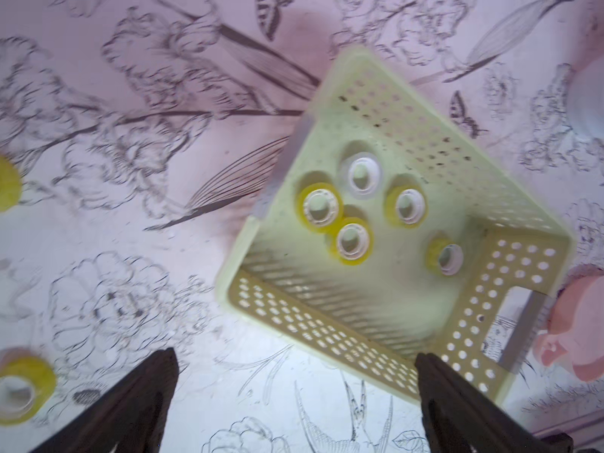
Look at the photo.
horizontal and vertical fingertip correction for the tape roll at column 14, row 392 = left: 24.9 cm, down: 13.6 cm
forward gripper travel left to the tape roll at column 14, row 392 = 7.2 cm
